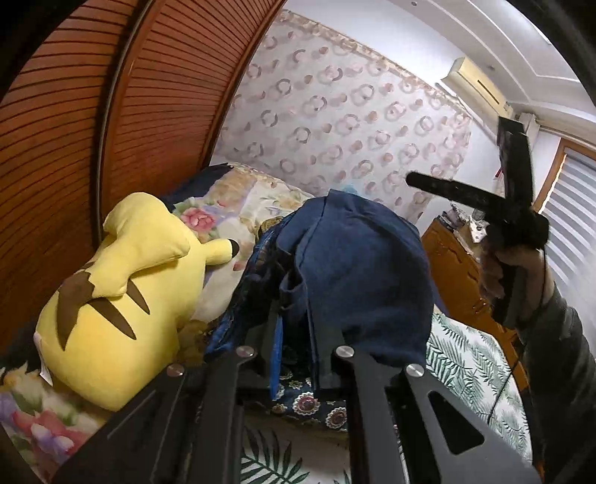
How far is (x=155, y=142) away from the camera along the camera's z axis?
0.558m

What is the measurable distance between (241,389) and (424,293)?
0.530ft

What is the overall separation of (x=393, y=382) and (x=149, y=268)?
33.3 centimetres

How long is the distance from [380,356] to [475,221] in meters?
2.458

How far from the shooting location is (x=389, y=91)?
1.515 metres

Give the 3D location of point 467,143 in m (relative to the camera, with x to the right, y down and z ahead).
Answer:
(1.687, -1.024, 1.620)

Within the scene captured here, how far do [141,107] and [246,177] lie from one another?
2.399ft

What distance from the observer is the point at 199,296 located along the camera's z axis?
45.2 cm

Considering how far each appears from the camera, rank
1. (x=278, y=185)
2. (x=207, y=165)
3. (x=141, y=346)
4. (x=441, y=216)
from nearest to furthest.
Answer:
(x=141, y=346) < (x=207, y=165) < (x=278, y=185) < (x=441, y=216)

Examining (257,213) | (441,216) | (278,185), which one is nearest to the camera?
(257,213)

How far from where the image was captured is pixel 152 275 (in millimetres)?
286

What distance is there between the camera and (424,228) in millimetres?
2166

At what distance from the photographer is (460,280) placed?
1.508m

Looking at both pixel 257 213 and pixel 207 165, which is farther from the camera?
pixel 207 165

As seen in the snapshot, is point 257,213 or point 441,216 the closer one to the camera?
point 257,213

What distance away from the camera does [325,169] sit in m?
1.935

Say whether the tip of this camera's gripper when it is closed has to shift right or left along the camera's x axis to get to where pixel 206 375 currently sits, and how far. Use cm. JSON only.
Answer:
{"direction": "left", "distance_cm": 2.9}

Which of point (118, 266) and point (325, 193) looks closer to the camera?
point (118, 266)

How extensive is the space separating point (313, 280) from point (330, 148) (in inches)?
75.62

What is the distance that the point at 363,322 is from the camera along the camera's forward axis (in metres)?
0.146

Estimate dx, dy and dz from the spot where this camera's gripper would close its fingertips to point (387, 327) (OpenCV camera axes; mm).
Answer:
(66, 23, 18)

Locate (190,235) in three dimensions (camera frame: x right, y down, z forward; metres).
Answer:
(-0.201, -0.022, 0.405)

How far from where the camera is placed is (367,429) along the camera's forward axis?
4.0 cm

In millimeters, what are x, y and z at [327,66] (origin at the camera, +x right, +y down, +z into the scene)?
(256, -1500, 1450)

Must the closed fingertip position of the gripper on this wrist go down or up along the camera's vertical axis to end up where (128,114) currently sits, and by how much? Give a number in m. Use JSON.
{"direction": "up", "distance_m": 0.354}

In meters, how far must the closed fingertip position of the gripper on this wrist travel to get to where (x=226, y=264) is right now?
0.474

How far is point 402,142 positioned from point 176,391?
7.205 feet
